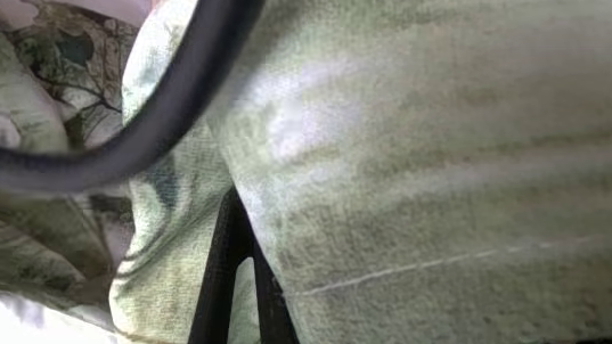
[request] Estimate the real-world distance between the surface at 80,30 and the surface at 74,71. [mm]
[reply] 27
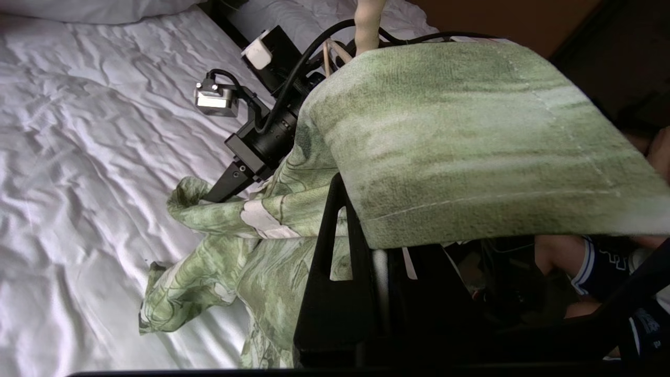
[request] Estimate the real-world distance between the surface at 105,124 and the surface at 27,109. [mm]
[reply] 113
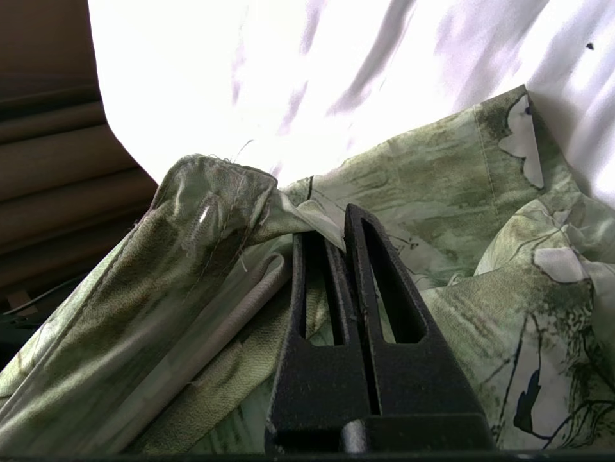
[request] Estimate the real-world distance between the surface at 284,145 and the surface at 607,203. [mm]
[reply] 207
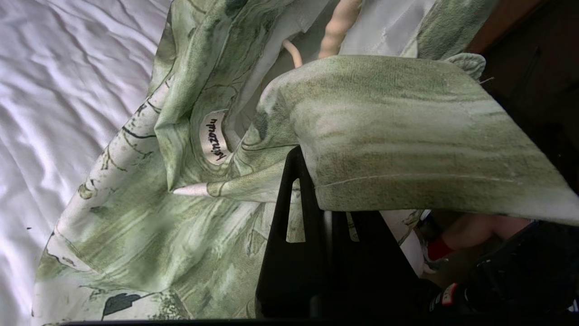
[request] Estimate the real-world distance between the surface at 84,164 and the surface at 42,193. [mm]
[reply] 54
